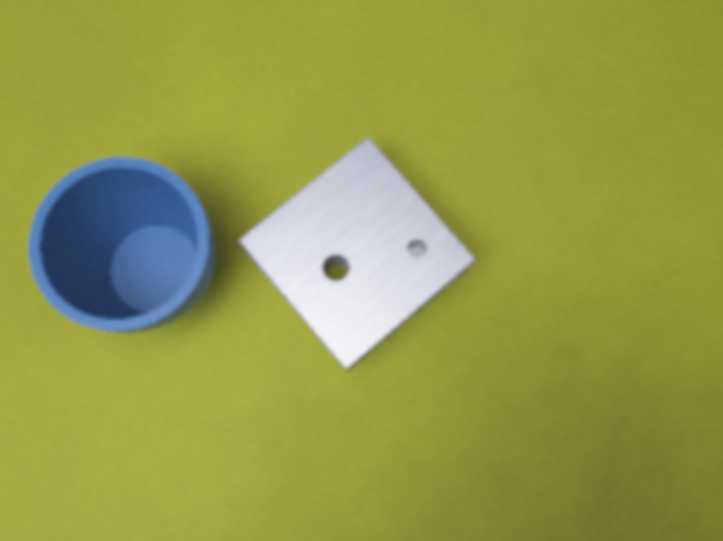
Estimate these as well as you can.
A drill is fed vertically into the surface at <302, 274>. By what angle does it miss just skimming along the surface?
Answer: about 90 deg
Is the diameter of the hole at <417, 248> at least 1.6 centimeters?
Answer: no
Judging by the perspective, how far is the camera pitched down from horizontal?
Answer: about 79 deg
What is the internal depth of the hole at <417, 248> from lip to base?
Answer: about 1.4 centimeters
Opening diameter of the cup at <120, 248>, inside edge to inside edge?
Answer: about 5.5 centimeters
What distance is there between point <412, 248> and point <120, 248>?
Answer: about 12.0 centimeters
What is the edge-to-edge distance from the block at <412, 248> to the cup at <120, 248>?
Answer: about 0.9 centimeters
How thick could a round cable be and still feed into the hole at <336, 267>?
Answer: about 1.1 centimeters
